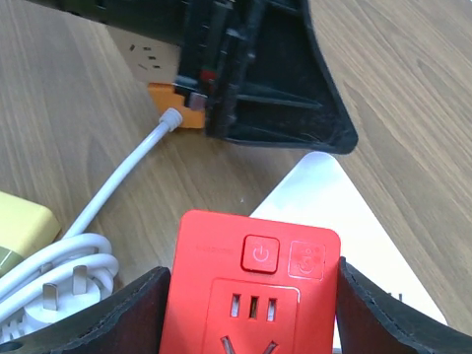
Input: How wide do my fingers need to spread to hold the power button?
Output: ~0.5 inches.
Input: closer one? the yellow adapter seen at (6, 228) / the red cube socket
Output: The red cube socket.
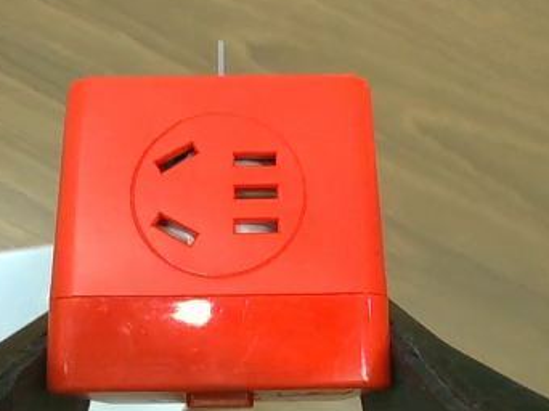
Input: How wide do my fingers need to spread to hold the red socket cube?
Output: ~2.3 inches.
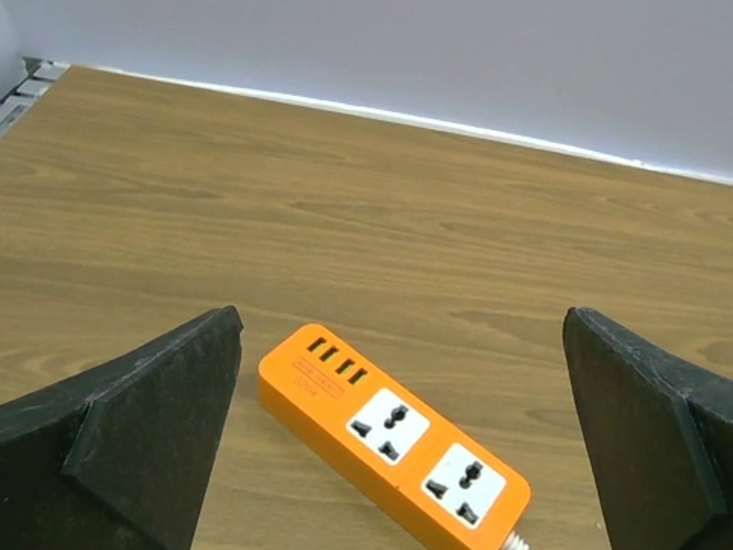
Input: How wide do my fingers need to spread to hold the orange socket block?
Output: ~2.2 inches.
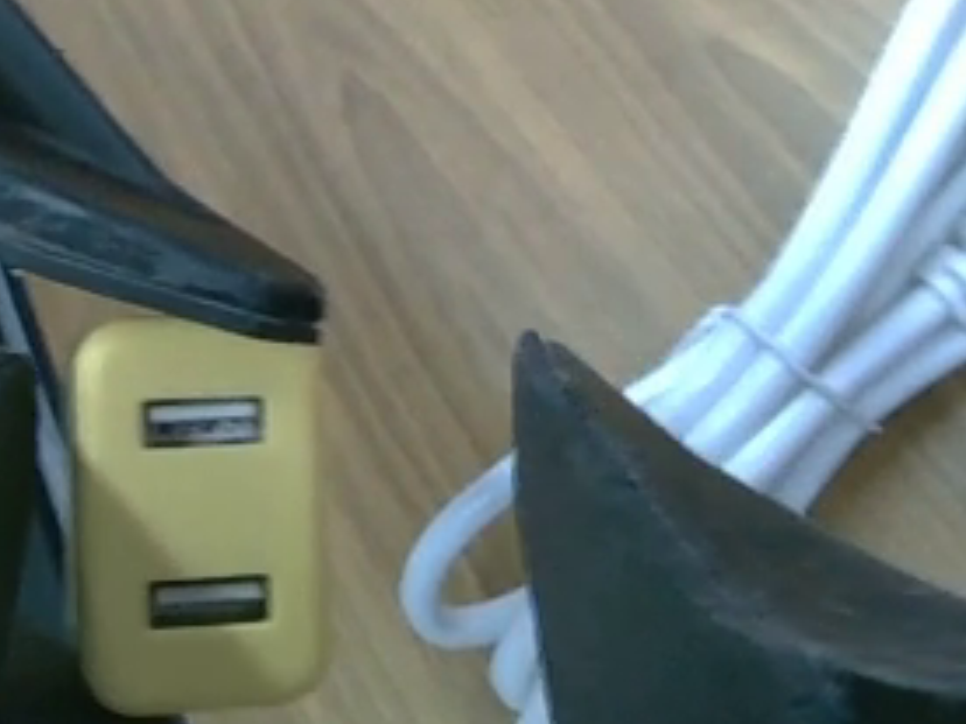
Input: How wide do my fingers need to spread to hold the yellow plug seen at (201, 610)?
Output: ~1.0 inches.
